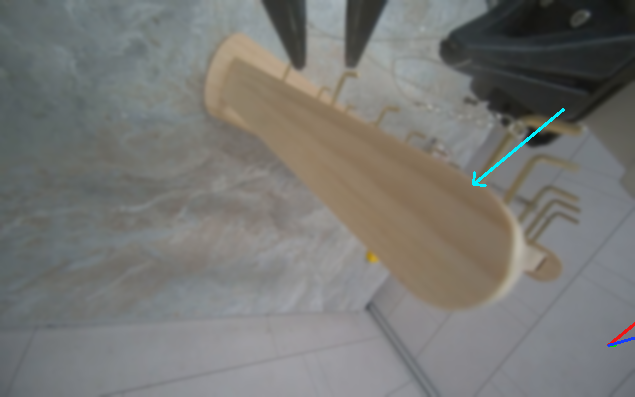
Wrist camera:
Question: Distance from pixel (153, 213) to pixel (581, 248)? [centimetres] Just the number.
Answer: 84.5

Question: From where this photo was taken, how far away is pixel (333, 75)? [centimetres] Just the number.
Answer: 31.9

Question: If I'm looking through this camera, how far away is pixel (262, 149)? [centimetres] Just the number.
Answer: 31.2

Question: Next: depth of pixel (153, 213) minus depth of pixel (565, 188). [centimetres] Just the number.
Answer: -28.7

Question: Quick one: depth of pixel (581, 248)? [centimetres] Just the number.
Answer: 51.4

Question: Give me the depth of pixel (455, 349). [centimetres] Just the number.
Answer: 59.9

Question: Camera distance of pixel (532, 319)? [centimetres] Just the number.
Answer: 52.8

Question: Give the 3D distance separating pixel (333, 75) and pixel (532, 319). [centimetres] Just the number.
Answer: 68.3

